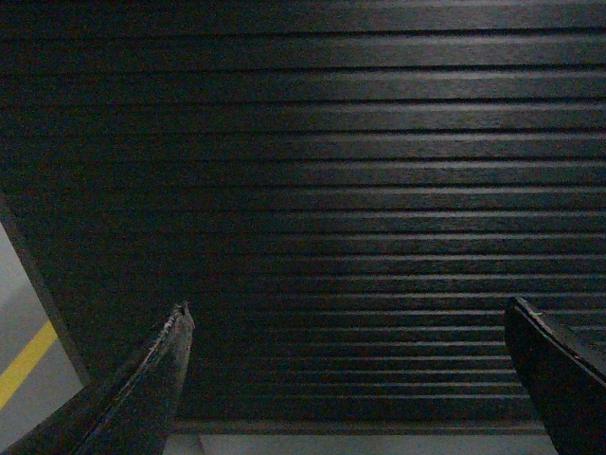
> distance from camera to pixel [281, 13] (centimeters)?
around 25.1 centimeters
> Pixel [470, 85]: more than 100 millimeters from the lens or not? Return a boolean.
true
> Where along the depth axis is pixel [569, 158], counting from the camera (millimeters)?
around 301 millimeters
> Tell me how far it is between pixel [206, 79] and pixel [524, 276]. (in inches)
around 12.7 inches
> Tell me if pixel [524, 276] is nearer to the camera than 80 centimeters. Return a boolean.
true
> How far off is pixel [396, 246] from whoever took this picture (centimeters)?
around 34.1 centimeters
